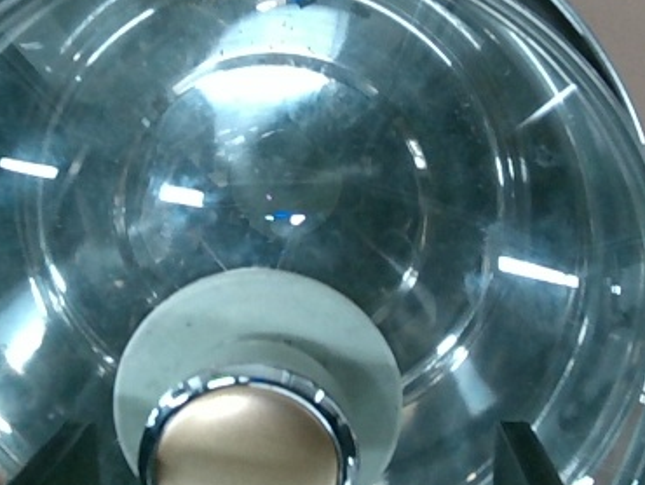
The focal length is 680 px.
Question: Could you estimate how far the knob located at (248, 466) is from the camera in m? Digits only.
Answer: 0.139

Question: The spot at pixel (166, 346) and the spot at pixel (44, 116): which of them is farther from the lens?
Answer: spot at pixel (44, 116)

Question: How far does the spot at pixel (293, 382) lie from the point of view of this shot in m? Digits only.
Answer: 0.138

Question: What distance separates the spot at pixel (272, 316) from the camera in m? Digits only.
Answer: 0.155

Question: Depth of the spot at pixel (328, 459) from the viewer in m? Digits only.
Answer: 0.139

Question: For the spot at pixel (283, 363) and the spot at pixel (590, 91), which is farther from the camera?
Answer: spot at pixel (590, 91)

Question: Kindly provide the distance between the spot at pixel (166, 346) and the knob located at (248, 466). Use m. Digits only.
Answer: 0.033

